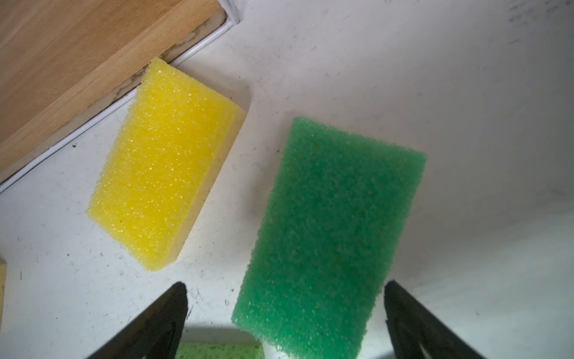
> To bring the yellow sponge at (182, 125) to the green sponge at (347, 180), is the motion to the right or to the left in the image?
right
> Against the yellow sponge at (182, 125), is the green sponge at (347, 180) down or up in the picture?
down
